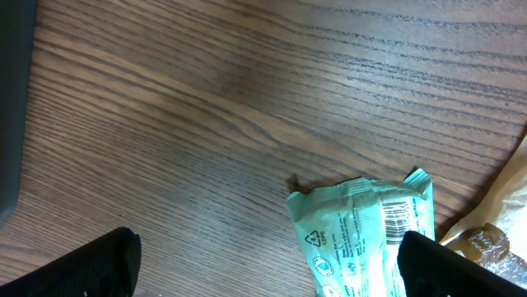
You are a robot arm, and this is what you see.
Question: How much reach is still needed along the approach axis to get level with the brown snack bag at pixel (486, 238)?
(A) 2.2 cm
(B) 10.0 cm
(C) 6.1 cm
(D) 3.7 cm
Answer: D

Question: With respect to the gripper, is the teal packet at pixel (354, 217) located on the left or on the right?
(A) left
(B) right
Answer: B

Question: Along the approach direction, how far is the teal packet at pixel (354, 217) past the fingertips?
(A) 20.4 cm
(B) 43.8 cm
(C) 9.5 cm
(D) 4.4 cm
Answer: D

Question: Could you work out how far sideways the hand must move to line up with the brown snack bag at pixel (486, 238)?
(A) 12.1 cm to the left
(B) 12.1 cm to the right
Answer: B

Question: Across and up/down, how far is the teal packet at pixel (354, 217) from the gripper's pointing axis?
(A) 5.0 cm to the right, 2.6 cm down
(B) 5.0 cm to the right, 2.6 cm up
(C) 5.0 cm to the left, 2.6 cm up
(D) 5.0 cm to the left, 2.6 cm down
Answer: A

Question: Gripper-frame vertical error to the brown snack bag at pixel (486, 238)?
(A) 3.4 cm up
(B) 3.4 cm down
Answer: B

